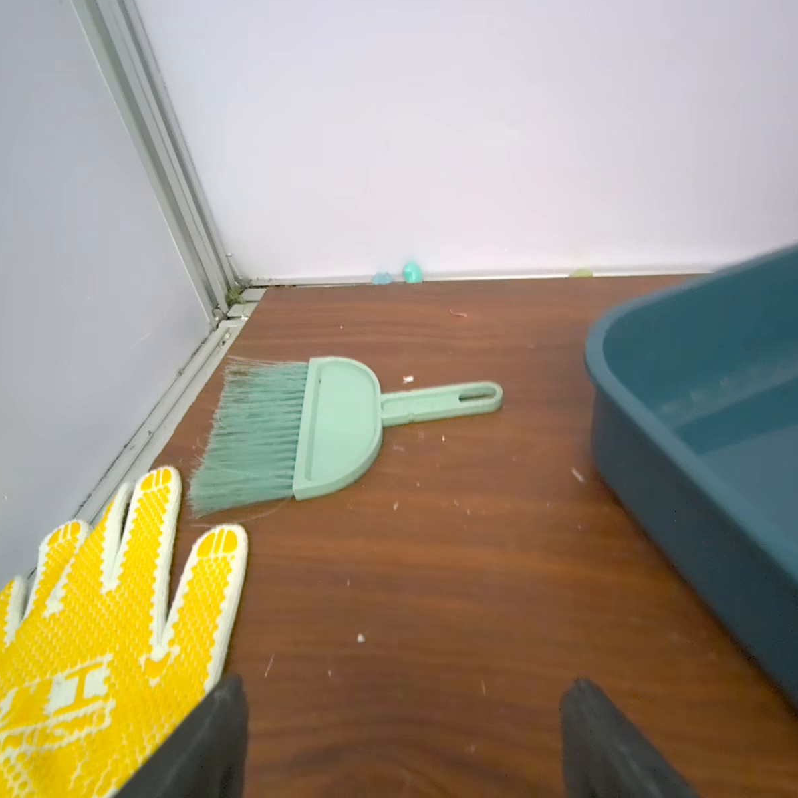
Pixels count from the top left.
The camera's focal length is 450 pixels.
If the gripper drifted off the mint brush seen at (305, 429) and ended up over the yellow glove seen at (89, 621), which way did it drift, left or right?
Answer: left
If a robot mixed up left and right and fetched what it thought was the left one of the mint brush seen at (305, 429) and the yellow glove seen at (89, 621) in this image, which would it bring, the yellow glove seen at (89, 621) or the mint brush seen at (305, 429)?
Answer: the mint brush
